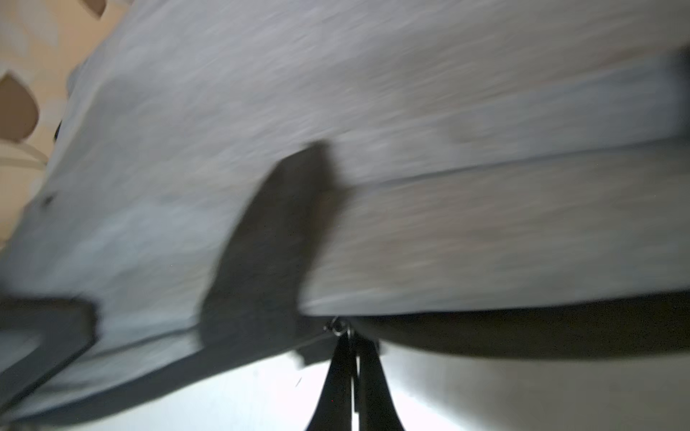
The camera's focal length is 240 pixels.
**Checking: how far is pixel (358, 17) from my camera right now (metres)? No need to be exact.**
0.12 m

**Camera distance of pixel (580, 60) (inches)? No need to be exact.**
3 in

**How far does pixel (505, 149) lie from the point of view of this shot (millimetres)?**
75 mm

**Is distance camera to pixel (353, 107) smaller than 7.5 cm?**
no

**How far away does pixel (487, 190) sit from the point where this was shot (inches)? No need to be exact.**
3 in

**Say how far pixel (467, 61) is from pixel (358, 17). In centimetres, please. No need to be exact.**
6 cm

